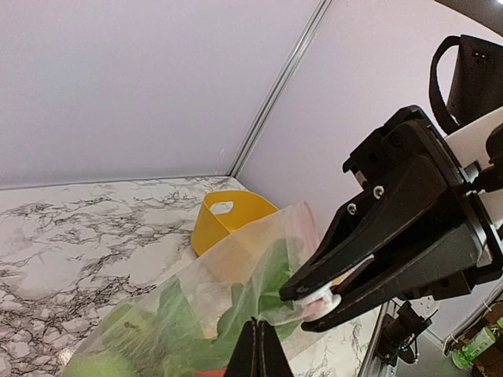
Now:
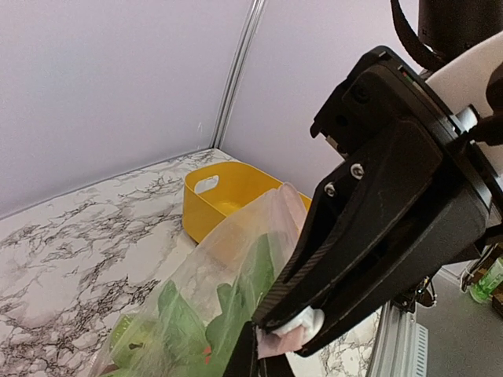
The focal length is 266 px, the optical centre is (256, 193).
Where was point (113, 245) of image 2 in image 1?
[121, 243]
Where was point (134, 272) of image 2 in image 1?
[136, 273]
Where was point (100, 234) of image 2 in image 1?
[110, 230]
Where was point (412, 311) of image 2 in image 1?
[393, 364]
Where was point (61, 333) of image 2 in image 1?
[53, 312]
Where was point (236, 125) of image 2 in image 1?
[256, 159]
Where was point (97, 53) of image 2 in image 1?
[146, 59]
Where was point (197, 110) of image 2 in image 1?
[223, 136]
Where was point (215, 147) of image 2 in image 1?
[232, 175]
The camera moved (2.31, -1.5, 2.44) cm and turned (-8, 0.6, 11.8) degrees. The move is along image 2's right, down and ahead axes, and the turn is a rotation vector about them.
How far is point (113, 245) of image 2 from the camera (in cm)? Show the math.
Same point in image 1: (121, 243)
Lens distortion: too large to triangulate
Depth ≈ 44.1 cm
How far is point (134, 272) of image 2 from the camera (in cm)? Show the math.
Same point in image 1: (136, 273)
Lens distortion: too large to triangulate
Depth ≈ 41.1 cm
